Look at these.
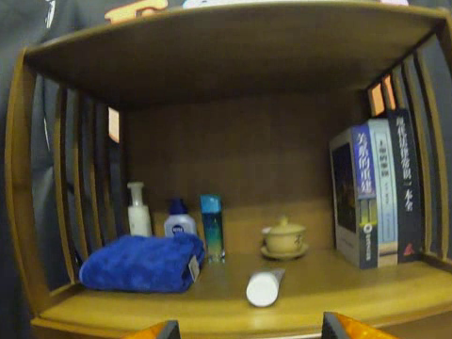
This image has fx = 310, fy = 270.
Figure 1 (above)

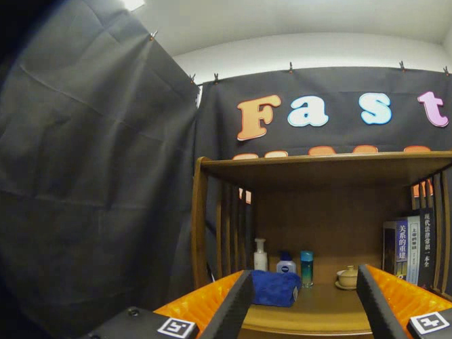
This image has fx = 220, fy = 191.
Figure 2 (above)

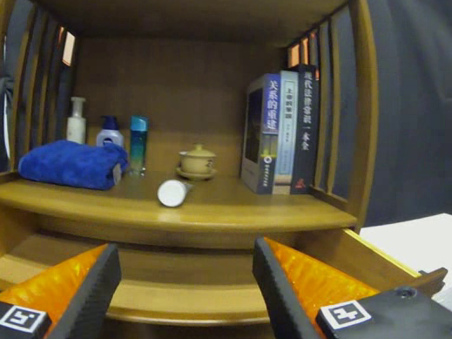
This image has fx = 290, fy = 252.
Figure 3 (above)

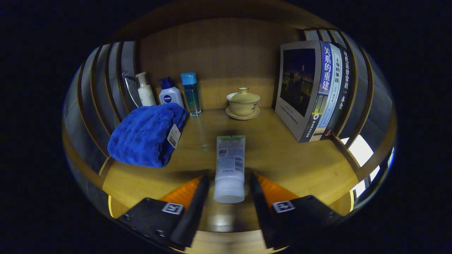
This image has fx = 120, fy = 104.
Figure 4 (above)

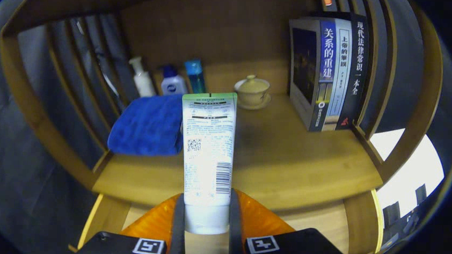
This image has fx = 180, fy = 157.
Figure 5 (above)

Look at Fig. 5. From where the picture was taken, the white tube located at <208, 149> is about one hundred nineteen millimetres away.
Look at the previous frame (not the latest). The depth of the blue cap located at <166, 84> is two hundred seventy-four millimetres.
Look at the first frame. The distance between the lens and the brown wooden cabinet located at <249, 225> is six hundred thirty millimetres.
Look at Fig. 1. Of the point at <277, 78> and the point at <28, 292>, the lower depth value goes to the point at <28, 292>.
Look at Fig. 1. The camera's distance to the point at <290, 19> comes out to three hundred thirty-five millimetres.
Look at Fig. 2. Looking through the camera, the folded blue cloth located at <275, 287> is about four hundred eighty-eight millimetres away.
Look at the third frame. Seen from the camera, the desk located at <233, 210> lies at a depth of four hundred twenty-five millimetres.
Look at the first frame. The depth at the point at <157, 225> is six hundred fifty-eight millimetres.
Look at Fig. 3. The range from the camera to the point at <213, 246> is four hundred ninety-six millimetres.
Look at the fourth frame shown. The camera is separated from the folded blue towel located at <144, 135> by one hundred seventy-three millimetres.
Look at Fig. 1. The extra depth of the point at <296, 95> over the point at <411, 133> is two hundred twenty-three millimetres.
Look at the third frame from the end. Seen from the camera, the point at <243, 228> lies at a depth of three hundred sixty-two millimetres.
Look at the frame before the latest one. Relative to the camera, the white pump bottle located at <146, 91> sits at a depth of two hundred seventy-four millimetres.
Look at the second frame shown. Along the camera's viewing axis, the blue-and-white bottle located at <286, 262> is six hundred nineteen millimetres out.
